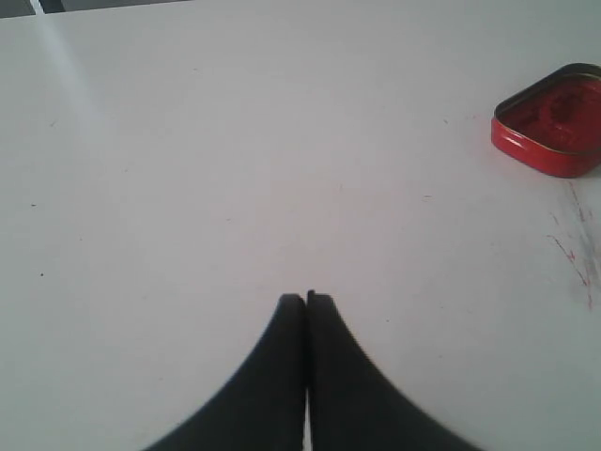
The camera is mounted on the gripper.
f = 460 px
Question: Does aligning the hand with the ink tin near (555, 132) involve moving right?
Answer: yep

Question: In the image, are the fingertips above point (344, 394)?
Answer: yep

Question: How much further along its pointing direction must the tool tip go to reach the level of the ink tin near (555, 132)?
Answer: 0.250 m

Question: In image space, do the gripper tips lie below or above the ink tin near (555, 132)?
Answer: below

